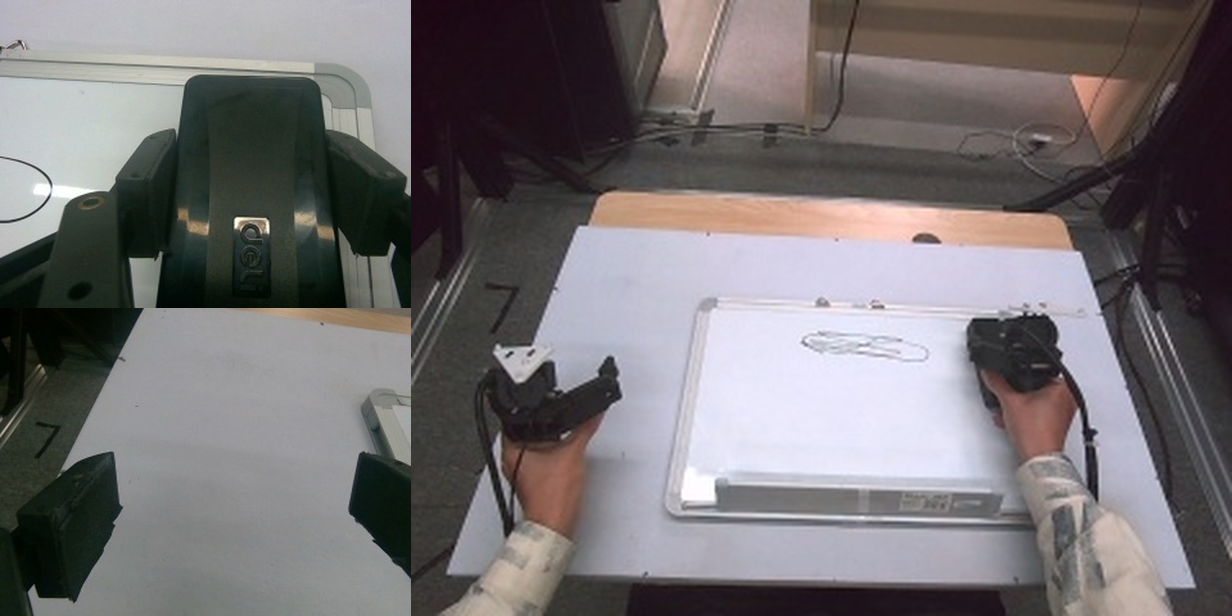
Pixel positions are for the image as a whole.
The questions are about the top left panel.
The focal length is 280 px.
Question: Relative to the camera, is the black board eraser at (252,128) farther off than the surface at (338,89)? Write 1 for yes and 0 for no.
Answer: 0

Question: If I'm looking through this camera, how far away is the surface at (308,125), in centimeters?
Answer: 8.7 centimeters

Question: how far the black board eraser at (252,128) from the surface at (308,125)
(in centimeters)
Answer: 1.8 centimeters

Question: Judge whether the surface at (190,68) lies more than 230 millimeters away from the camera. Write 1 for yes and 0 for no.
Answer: 0

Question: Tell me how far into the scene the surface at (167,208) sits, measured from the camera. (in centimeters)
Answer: 8.1 centimeters

